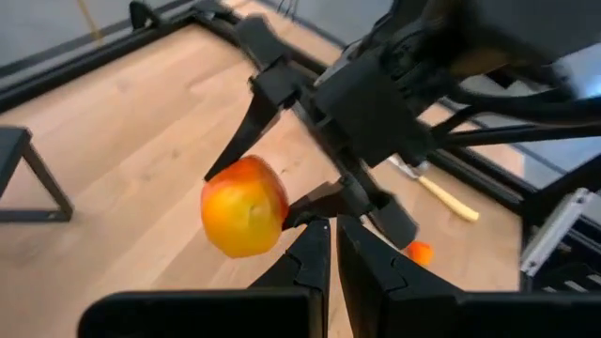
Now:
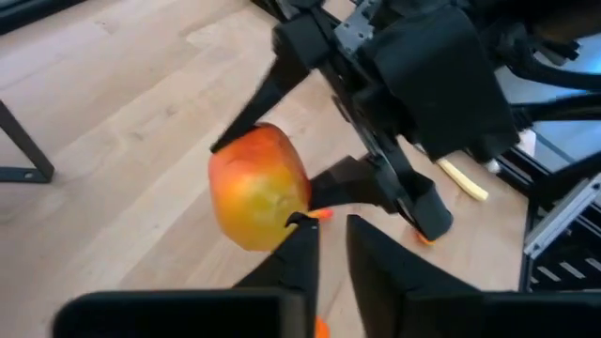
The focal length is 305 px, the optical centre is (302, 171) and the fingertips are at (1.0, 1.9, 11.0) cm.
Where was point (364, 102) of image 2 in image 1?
[321, 129]
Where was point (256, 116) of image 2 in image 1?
[242, 150]
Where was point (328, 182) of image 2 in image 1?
[302, 201]
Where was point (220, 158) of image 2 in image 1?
[210, 183]
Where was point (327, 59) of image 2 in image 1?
[296, 100]
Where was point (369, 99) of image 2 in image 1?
[323, 125]
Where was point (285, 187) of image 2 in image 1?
[257, 201]
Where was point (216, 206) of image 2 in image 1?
[202, 218]
